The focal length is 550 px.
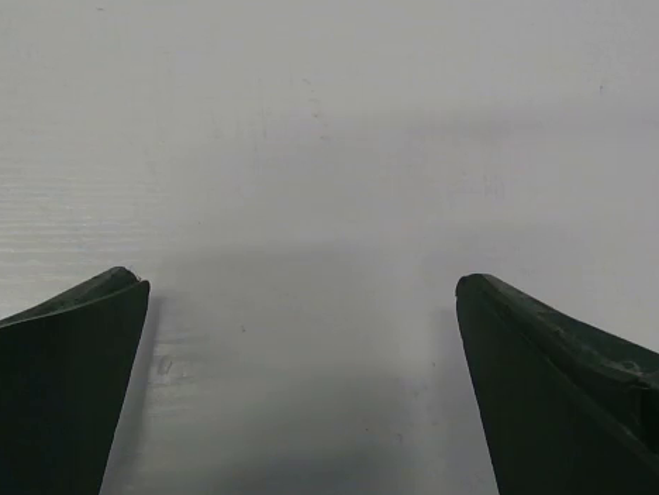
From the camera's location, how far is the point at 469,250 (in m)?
0.20

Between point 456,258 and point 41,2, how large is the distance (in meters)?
0.17

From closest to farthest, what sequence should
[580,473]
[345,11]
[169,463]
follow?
[580,473] < [169,463] < [345,11]

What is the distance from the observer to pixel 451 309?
18.7 centimetres

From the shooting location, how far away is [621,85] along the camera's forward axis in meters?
0.24

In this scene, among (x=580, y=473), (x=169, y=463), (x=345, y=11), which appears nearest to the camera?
(x=580, y=473)

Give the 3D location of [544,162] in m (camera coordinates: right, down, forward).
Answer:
(0.084, -0.033, 0.217)

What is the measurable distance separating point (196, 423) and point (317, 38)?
0.14 meters

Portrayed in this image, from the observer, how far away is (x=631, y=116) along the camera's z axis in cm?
23.4

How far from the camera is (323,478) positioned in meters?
0.16

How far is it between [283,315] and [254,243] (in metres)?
0.03

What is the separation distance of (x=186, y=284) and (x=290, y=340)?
3.6cm

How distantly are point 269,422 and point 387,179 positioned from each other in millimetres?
90

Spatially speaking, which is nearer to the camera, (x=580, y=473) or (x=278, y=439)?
(x=580, y=473)

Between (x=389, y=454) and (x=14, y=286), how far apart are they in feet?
0.40

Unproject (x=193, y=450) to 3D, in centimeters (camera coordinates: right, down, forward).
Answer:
(-3.8, 5.7, 15.7)

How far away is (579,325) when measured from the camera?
10.5cm

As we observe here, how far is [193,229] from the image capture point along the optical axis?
17.4 cm

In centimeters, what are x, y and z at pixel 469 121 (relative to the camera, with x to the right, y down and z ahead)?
(5.4, -4.9, 21.4)

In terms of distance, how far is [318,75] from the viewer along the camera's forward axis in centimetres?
20.4

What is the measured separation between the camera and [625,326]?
202 mm

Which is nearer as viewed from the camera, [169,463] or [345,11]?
[169,463]
